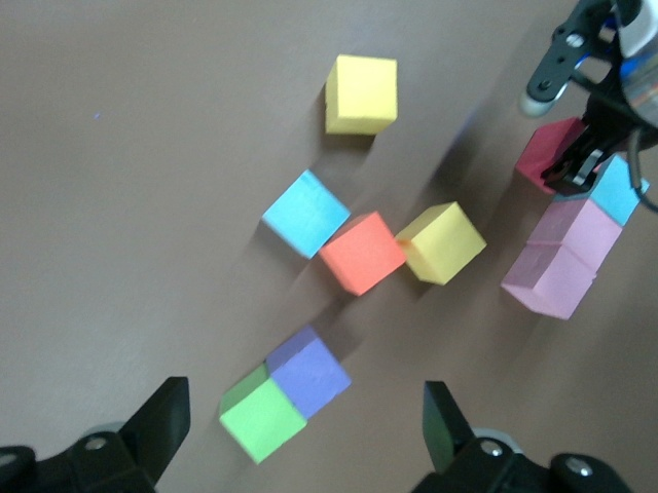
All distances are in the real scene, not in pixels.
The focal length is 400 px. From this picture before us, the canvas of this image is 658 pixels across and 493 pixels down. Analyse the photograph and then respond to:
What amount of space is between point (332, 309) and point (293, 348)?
2.70 inches

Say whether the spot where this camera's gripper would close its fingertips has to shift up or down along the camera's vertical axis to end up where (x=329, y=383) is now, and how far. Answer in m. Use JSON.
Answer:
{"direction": "down", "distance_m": 0.068}

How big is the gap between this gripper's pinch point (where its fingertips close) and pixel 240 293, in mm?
280

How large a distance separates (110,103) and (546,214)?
512 mm

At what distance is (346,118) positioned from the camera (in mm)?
392

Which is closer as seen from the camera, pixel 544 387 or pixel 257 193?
pixel 257 193

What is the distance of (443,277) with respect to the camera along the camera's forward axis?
1.356ft

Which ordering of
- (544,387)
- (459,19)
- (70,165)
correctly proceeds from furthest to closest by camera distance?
(544,387), (459,19), (70,165)

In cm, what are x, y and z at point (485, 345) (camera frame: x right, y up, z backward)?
(19.0, -11.7, -49.1)

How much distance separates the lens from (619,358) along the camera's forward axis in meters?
0.53

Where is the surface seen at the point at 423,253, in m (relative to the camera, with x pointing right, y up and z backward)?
(0.093, -0.002, -0.407)

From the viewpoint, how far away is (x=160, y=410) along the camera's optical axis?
4.98 inches

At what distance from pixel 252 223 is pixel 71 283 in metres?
0.19

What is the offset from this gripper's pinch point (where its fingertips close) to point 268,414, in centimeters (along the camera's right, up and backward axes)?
(-5.0, -9.4, -21.4)

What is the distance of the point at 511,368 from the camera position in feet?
1.64

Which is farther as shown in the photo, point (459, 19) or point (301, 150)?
point (459, 19)

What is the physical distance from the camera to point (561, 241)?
1.457ft

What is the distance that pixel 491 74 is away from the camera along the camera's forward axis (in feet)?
1.59

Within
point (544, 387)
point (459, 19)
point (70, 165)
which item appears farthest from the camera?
point (544, 387)

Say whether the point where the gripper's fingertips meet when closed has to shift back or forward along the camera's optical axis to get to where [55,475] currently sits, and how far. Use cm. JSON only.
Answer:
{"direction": "back", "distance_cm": 6.4}

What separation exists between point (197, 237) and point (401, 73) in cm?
29.6

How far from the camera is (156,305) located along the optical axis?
16.21 inches

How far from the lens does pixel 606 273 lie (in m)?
0.53

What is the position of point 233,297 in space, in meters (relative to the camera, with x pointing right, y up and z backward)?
(-0.105, -0.050, -0.428)

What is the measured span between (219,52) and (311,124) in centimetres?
12.0

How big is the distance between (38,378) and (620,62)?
0.58 meters
